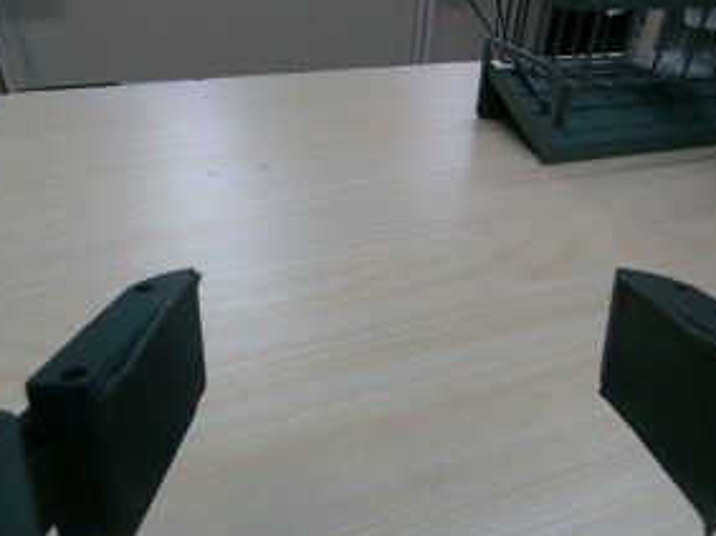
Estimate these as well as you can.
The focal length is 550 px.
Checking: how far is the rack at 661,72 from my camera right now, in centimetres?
Around 42 cm.
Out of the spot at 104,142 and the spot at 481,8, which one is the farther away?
The spot at 481,8.
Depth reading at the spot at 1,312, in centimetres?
Around 23 cm.
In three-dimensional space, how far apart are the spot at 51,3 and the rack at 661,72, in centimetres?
Around 162 cm.
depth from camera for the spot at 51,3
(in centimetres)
Around 149 cm.
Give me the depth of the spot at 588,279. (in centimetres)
Around 26 cm.
